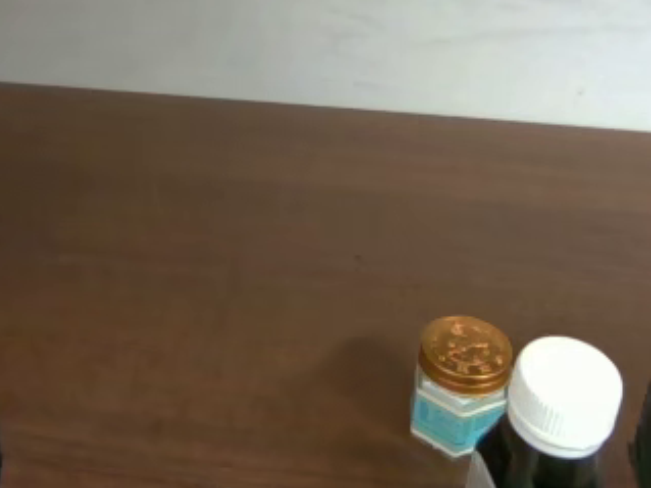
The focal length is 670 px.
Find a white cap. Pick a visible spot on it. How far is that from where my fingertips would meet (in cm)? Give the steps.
Where the fingertips would meet: at (316, 418), depth: about 9.5 cm
White cap: at (568, 386), depth: about 18.8 cm
Forward = object depth - fingertip depth = 18.8 - 9.5 = 9.3 cm
Right of the fingertips: about 7.1 cm
Down from the fingertips: about 2.4 cm
Total distance = sqrt(forward^2 + right^2 + down^2) = sqrt(9.3^2 + 7.1^2 + 2.4^2) = 11.9 cm
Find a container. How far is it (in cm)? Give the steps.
Pixel: (464, 364)
Opposite edges: (452, 456), (471, 316)
Apparent size = sqrt((471 - 452)^2 + (456 - 316)^2) = 141 px
Real size: about 6.1 cm
Distance = focal length * real size / apparent size = 670 * 6.1 / 141 = 29.0 cm
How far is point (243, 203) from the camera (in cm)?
48.1
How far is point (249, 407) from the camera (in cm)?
31.7
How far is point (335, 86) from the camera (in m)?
0.631
